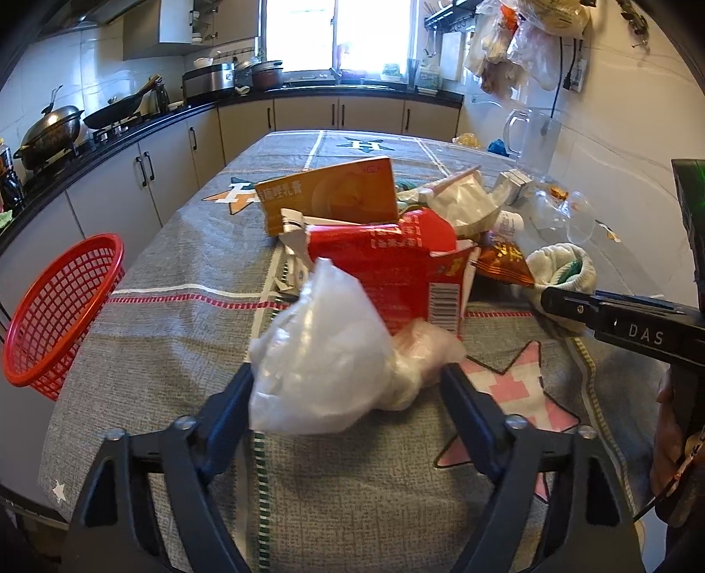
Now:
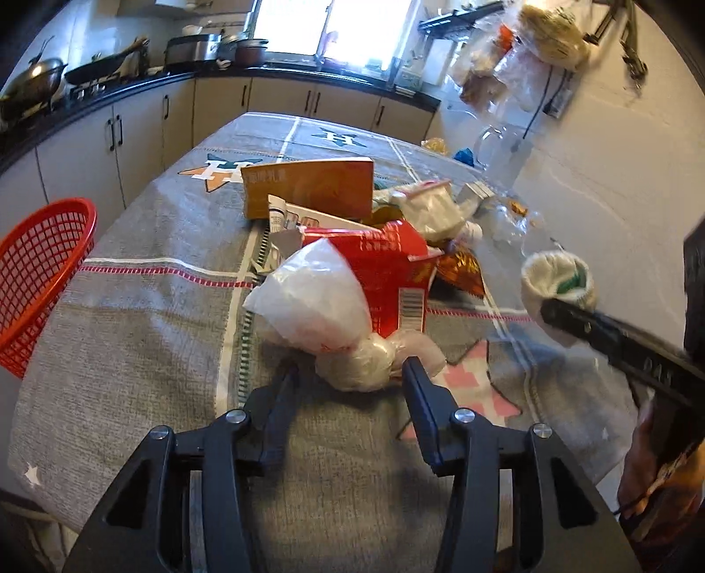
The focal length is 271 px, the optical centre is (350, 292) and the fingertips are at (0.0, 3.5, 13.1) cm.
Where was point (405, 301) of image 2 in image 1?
[437, 298]
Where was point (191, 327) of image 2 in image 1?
[212, 352]
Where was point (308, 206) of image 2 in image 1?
[329, 216]
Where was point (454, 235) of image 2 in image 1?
[490, 227]
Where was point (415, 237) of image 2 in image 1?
[440, 230]
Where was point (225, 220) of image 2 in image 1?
[249, 240]
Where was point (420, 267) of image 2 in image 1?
[449, 262]
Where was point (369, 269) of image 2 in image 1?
[387, 268]
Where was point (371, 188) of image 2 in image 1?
[394, 188]
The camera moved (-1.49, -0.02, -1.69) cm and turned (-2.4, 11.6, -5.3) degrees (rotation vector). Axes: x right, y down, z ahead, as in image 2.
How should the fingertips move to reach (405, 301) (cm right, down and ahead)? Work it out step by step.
Same point in image 1: (437, 298)
Lens distortion: too large to triangulate
Depth ~ 14.4 cm
Right of the camera = (x - centre x) * depth / focal length = (405 - 350) * 14.4 / 271 = 2.9 cm
Down from the camera = (y - centre y) * depth / focal length = (301 - 292) * 14.4 / 271 = 0.5 cm
From the fingertips = (right, down, depth) - fingertips = (2.9, 0.5, 14.4) - (0.0, 3.5, 13.1) = (2.9, -3.0, 1.3) cm
Would the fingertips close on that exact spot? no
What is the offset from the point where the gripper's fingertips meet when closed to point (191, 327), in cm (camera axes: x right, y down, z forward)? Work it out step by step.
Same point in image 1: (212, 352)
Lens distortion: noticeable, but triangulation still works here
Without the rotation = (212, 352) rotated by (2.4, -11.6, 5.3) degrees = (130, 330)
Parallax in x = 130 - 191 = -61 px
Pixels from centre = 130 - 350 = -220 px
Depth = (focal length * move right - pixels from centre * move ahead) / parallax = (271 * (-1.49) - (-220) * (-1.69)) / (-61) = (-403.79 - 371.8) / (-61) = -775.59 / (-61) = 12.7 cm
Right of the camera ~ -8.6 cm
Down from the camera ~ 1.8 cm
From the fingertips = (right, down, depth) - fingertips = (-8.6, 1.8, 12.7) - (0.0, 3.5, 13.1) = (-8.6, -1.7, -0.4) cm
Would the fingertips close on that exact spot? no
